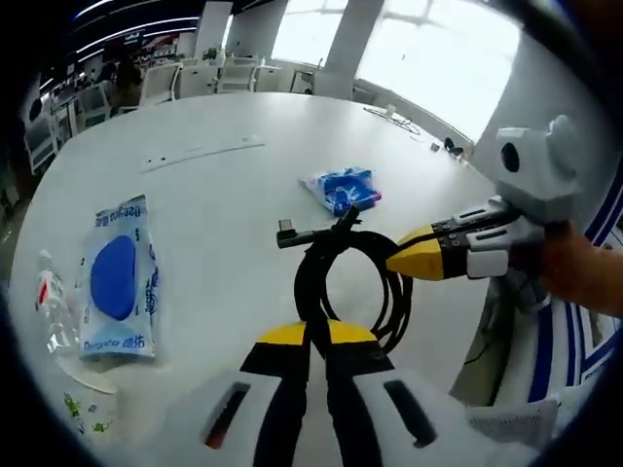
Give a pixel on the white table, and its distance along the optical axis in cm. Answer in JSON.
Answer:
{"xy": [224, 195], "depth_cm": 28.7}

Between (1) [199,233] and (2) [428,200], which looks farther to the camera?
(2) [428,200]

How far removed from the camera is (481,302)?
279 mm

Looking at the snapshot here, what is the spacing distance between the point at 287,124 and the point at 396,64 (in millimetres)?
2254

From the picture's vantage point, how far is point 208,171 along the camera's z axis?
0.315m

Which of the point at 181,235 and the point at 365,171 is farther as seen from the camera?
the point at 365,171

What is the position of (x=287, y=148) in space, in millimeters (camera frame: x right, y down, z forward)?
(-67, -190, 439)

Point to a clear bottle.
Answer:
[50, 301]

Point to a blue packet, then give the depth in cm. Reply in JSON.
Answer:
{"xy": [341, 188], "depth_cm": 34.8}

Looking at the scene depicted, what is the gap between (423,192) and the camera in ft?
1.614

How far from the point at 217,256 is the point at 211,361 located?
120mm

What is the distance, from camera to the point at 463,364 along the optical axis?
7.45 inches

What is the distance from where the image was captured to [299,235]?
0.127m

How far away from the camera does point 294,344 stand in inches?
3.13

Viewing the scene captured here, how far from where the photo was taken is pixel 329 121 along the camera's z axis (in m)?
0.684

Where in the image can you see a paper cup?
[84, 409]

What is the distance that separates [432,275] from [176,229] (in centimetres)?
28.6

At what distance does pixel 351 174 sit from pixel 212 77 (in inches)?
117.32

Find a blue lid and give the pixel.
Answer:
(118, 282)

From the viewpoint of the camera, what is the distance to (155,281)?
0.538ft

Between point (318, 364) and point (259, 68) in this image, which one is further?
point (259, 68)

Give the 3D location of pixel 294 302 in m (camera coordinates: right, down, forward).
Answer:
(-0.024, 0.075, 0.209)

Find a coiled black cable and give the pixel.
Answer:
[309, 282]
